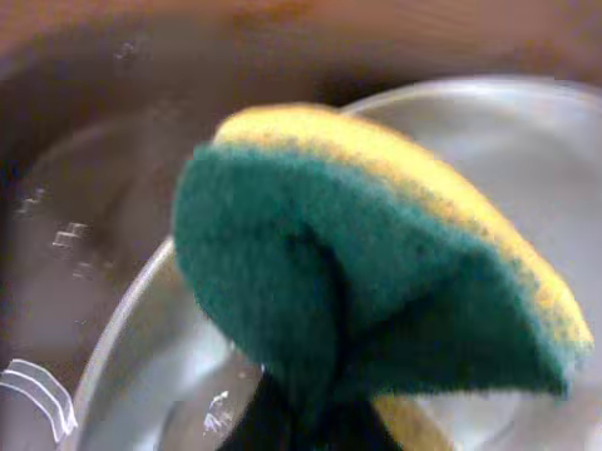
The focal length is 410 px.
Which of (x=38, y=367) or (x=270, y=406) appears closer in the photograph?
(x=270, y=406)

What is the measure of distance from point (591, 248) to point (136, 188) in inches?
4.93

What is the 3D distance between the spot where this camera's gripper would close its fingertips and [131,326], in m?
0.045

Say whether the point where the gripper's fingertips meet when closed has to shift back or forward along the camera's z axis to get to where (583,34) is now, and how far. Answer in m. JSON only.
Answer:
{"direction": "forward", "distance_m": 0.021}

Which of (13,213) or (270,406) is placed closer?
(270,406)

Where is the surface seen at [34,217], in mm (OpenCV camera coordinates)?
(-63, -2, 98)

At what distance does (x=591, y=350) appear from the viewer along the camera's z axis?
0.112 m

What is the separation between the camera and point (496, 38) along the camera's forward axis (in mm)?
113

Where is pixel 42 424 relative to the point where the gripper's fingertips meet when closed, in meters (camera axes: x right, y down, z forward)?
(-0.063, 0.013, 0.001)

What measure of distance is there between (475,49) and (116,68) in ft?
0.315

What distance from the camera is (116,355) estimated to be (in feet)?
0.327

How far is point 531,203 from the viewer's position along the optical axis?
113mm

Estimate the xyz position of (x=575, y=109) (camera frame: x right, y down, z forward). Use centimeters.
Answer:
(7.6, -3.2, 10.9)

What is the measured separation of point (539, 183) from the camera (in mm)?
113

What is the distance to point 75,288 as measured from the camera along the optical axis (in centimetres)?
9.9

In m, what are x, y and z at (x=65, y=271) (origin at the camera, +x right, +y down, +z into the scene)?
(-0.056, 0.011, 0.099)

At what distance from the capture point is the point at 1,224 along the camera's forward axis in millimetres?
98

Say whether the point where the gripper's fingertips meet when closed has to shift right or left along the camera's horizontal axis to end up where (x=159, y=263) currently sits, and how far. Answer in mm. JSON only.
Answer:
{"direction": "left", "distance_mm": 37}

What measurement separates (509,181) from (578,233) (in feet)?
0.084

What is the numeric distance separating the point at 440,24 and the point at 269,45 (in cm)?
4.8

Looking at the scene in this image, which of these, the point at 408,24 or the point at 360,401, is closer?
the point at 360,401

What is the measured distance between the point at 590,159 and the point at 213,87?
0.346 ft

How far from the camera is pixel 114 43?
0.336ft

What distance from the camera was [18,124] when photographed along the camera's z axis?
0.324 ft

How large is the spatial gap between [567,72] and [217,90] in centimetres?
10.0
